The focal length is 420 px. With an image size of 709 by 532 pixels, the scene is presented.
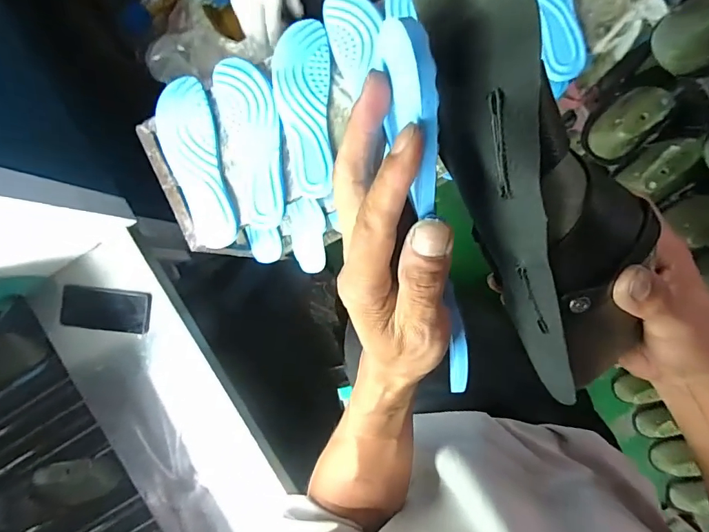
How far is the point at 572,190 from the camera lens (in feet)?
0.677

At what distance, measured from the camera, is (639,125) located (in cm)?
59.8

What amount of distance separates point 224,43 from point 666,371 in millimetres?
992

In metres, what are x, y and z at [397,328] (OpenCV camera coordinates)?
(0.024, 0.034, 0.233)

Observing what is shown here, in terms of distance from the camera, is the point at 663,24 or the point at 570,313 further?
the point at 663,24

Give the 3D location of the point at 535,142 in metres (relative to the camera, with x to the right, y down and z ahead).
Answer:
(0.079, -0.054, 0.183)

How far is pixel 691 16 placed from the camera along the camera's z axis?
407 millimetres

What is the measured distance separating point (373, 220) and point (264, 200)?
1.416 ft

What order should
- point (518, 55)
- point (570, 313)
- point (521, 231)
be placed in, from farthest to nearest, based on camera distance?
point (570, 313)
point (521, 231)
point (518, 55)

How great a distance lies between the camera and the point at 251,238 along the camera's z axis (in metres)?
0.809

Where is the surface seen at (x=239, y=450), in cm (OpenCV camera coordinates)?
(-28.5, 46.0, 106.5)

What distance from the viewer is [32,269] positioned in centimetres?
76.4

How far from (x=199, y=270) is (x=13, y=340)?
1.365 feet

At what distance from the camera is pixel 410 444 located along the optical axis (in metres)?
0.371

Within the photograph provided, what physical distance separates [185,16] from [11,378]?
2.816 ft

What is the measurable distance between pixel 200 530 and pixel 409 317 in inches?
29.43

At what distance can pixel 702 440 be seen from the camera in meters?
0.308

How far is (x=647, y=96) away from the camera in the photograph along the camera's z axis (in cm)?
59.1

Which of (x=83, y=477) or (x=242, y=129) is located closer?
(x=242, y=129)

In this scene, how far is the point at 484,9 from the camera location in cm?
17.4

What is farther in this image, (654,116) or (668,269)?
(654,116)

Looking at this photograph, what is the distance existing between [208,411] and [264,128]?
2.424 feet

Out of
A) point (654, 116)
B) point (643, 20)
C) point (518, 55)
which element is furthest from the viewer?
point (654, 116)
